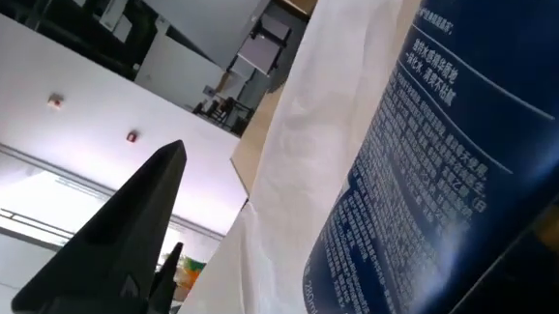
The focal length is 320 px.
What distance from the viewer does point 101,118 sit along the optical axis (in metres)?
2.699

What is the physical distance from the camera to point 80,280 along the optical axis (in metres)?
0.067

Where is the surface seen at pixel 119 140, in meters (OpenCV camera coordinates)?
(-1.382, -0.141, 2.754)

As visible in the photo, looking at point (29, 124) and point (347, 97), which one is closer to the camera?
point (347, 97)

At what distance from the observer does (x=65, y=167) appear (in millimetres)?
2757

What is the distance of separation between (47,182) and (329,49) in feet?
10.895

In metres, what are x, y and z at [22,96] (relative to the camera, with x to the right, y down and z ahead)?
(-2.075, -0.493, 2.590)

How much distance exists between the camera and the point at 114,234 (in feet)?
0.256

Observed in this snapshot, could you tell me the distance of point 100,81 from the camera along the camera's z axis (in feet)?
8.669

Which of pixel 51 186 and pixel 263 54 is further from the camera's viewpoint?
pixel 51 186

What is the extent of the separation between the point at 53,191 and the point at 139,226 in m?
3.368

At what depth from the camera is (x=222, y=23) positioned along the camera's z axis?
2.127ft

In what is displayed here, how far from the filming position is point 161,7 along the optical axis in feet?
2.261

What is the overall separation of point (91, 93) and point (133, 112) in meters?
0.359

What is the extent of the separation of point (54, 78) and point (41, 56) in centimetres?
18.5

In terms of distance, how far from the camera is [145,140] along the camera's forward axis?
2.783 meters

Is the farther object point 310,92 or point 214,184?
point 214,184

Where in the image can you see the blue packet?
(462, 154)
